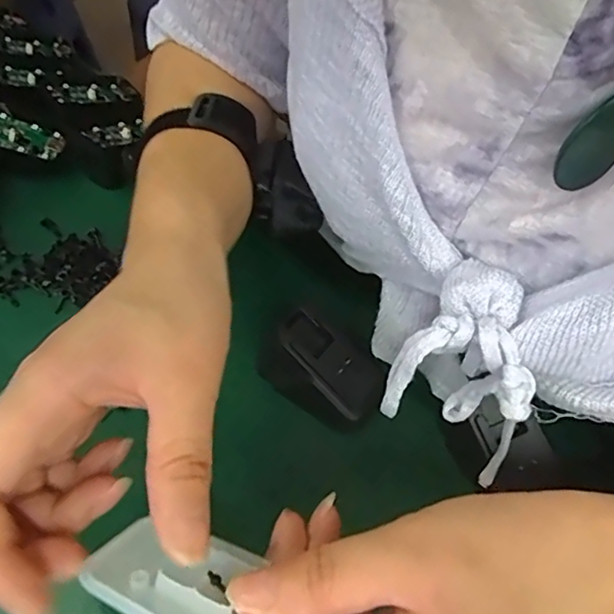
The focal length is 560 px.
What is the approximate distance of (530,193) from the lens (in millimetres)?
181

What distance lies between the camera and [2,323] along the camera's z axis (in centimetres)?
33.4

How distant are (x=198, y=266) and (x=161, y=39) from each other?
0.614 ft

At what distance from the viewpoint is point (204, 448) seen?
0.18 meters

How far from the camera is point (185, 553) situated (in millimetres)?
162

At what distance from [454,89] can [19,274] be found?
28.8 centimetres

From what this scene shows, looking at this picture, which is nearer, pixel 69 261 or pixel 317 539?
pixel 317 539

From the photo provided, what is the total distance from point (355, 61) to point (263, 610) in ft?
0.57

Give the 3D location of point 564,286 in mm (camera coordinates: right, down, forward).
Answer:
(83, -7, 181)

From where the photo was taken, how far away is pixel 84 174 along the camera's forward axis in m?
0.40

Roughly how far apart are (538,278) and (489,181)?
0.121 feet

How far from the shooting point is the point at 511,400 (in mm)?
182

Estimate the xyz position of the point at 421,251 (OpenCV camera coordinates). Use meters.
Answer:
(0.041, -0.020, 0.200)

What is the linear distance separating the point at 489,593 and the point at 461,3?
0.549ft

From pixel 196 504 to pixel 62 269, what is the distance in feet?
0.77

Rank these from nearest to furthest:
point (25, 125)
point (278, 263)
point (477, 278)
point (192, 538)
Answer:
point (192, 538) → point (477, 278) → point (278, 263) → point (25, 125)

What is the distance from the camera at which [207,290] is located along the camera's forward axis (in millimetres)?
206

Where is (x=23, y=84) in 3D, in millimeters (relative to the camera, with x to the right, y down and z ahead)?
(-217, -170, 429)

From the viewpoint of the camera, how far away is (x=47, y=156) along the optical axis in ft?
1.31

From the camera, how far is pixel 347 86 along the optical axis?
7.78 inches

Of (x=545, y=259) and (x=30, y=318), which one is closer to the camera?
(x=545, y=259)

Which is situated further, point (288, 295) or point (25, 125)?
point (25, 125)

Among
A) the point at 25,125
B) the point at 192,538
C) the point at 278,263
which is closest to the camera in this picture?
the point at 192,538
